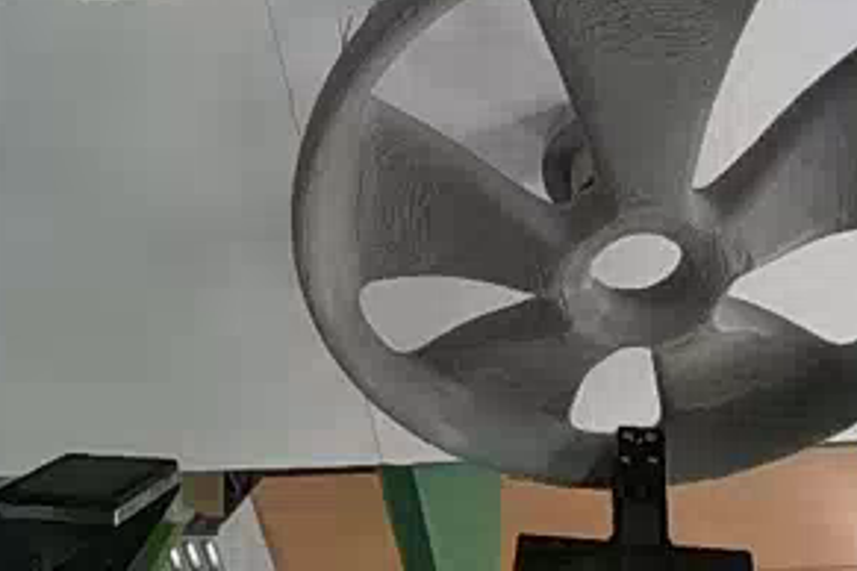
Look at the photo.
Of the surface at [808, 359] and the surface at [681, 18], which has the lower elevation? It's the surface at [808, 359].
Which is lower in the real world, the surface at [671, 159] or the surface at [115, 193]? It's the surface at [115, 193].
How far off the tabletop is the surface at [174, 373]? It's 0.0 inches up.
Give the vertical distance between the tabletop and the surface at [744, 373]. It's 5.7 inches up.
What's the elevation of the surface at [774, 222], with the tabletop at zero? It's 7.2 inches up.
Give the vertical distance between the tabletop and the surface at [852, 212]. Its height is 6.7 inches.
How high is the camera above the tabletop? It's 16.1 inches up.
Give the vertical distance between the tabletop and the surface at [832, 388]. Its height is 6.2 inches.
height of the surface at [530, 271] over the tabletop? Its height is 7.3 inches.
